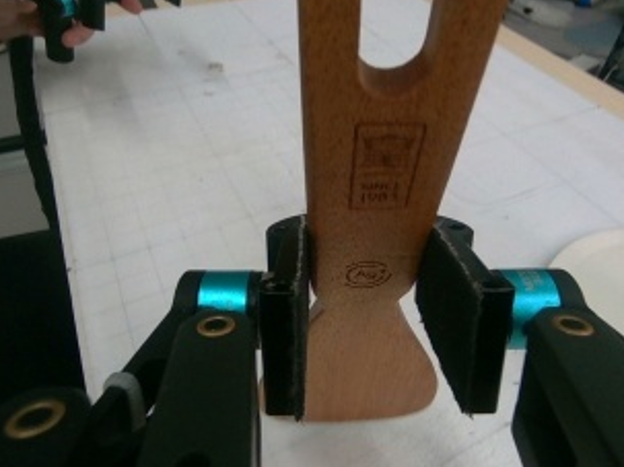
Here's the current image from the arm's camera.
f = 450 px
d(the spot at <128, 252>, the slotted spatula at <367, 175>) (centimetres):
25
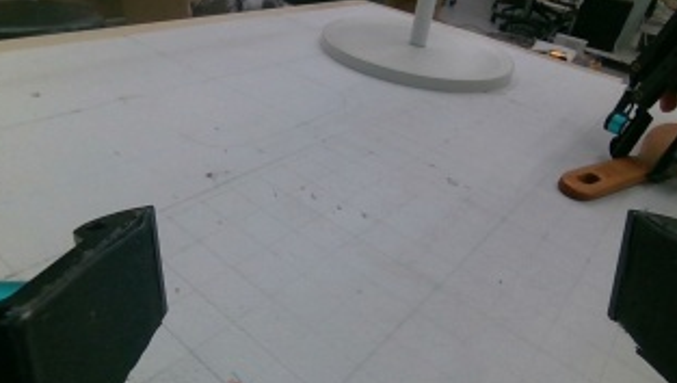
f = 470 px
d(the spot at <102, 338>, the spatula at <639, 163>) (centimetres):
38
